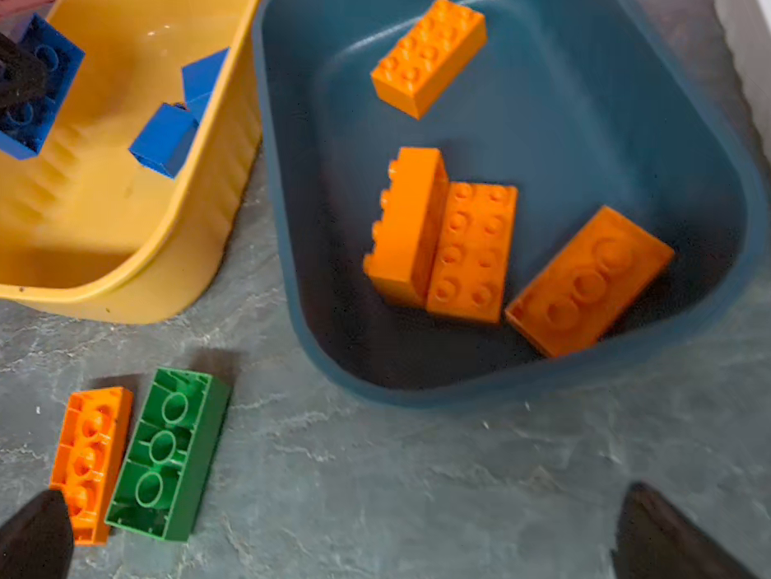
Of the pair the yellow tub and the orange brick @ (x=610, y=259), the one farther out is the yellow tub.
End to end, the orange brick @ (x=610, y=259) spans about 65 millimetres.
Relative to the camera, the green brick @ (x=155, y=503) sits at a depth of 235 millimetres.
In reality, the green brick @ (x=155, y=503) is 39 millimetres wide.
